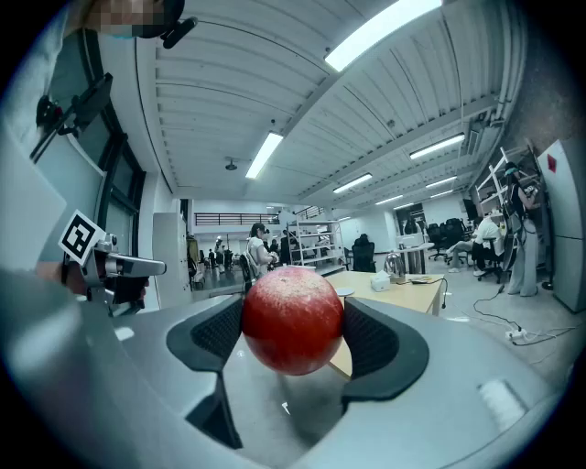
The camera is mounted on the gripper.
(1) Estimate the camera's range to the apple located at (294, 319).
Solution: The camera is 0.07 meters from the apple located at (294, 319).
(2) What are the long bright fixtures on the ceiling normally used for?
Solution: Lighting the room
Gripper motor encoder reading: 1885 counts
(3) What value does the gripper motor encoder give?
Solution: 1885 counts
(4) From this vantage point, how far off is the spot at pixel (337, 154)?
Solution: I'd say 2.61 meters.
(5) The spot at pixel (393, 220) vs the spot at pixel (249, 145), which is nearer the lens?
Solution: The spot at pixel (249, 145) is nearer.
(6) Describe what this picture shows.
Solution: A wide-angle view from a gripper holding a red apple in a large indoor workspace, with tables, shelves, chairs and several people in the background.
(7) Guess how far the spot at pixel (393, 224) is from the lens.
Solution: 5.20 meters, roughly.
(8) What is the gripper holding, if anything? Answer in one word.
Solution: Apple
